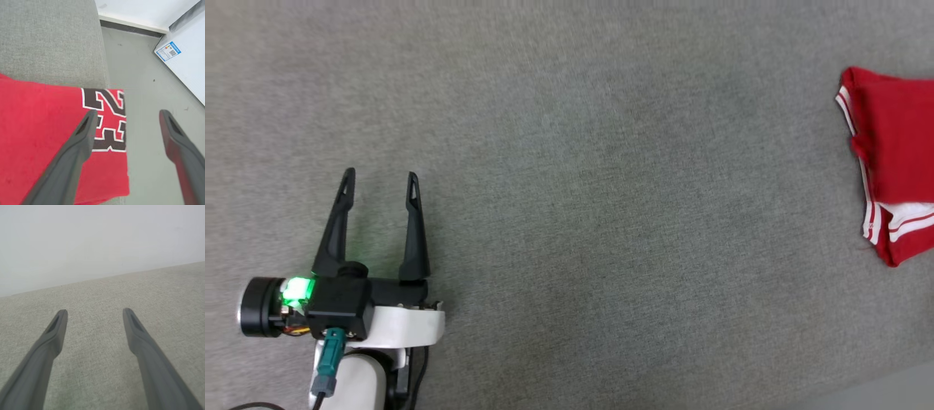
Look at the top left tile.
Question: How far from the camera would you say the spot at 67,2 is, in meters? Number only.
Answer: 0.264

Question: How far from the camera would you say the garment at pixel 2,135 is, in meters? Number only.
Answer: 0.165

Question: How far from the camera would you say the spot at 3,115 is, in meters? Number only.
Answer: 0.168

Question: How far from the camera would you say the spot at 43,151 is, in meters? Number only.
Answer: 0.173

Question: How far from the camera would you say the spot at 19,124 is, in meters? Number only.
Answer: 0.172

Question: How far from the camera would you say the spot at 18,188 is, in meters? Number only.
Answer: 0.161

